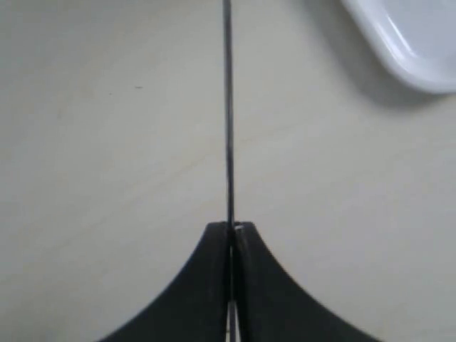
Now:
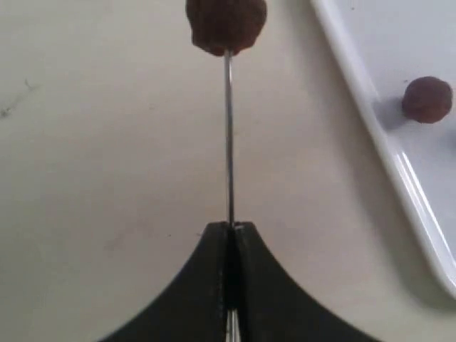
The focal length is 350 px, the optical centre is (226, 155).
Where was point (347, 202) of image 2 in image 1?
[283, 21]
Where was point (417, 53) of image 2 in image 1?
out of view
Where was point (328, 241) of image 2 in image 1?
[268, 66]
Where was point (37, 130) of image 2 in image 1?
out of view
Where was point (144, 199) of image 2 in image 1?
[78, 66]
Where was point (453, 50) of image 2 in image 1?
out of view
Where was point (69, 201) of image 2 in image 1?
[11, 84]
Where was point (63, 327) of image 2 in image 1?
[32, 194]
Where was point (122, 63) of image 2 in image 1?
out of view
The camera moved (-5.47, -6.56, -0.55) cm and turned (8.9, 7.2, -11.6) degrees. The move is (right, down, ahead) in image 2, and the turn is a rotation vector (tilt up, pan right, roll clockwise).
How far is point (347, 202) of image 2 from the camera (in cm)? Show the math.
Match in image 1: (283, 21)
Lens distortion: small
Without the rotation = (283, 21) rotated by (-8.9, -7.2, 11.6) degrees = (256, 90)
Disparity in y = 90 - 202 = -112 px
Pixels from centre = 90 - 155 = -65 px
Depth = (focal length · move down - pixels from centre · move ahead) / disparity = (350 · (-6.56) - (-65) · (-0.55)) / (-112) = (-2296 - 35.75) / (-112) = -2331.75 / (-112) = 20.8 cm
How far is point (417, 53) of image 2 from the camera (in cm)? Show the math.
Match in image 1: out of view, so can't triangulate
Depth ≈ 23.1 cm
